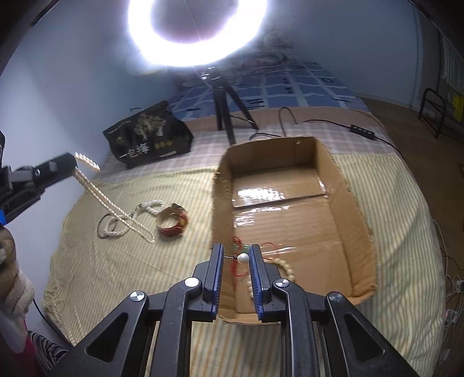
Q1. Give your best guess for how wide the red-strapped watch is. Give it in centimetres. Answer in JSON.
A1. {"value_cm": 5.8}

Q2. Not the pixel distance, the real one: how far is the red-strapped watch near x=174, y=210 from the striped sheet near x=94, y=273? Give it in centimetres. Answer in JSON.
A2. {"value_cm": 24.3}

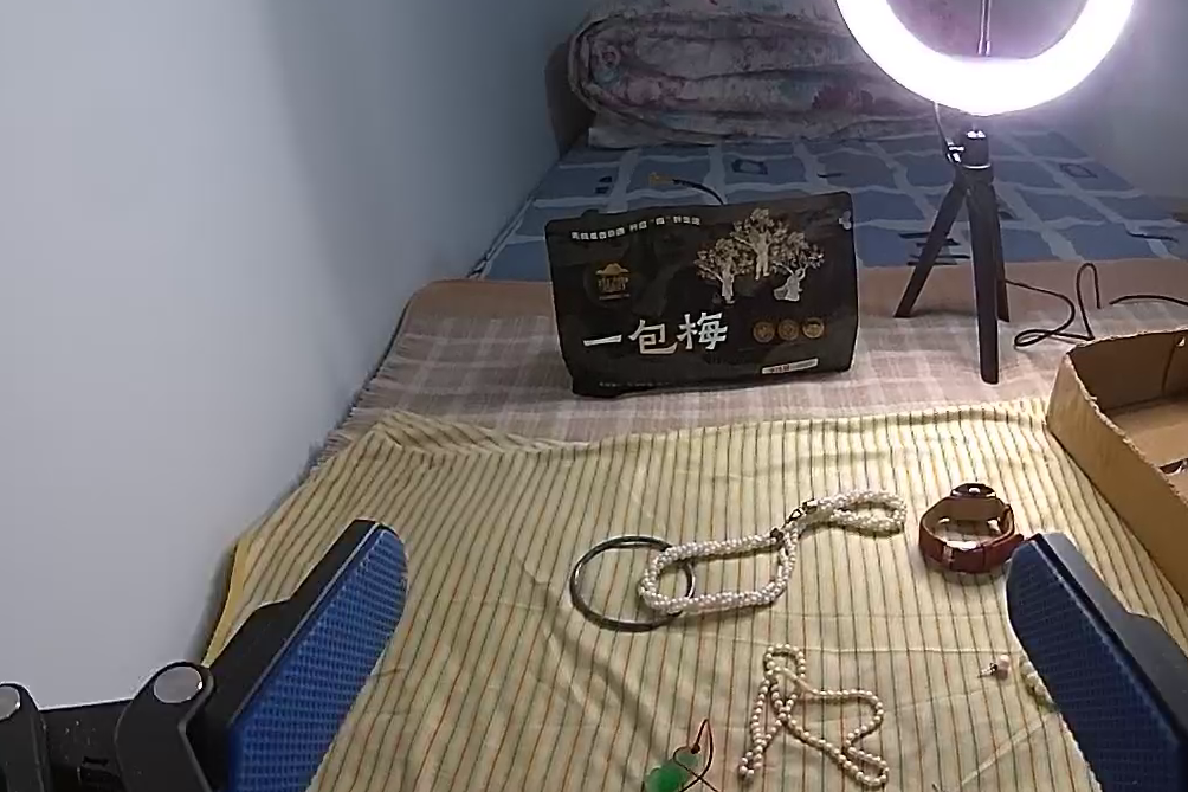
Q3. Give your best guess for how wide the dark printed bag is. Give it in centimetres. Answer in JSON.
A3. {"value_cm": 14.2}

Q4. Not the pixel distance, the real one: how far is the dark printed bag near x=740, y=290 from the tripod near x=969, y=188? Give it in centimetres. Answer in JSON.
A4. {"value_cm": 20.8}

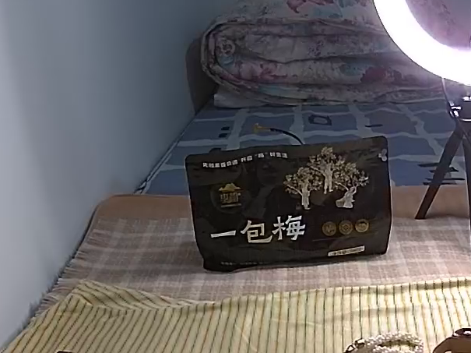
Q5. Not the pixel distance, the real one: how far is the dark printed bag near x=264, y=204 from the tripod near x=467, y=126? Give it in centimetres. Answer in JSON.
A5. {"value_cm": 26.9}

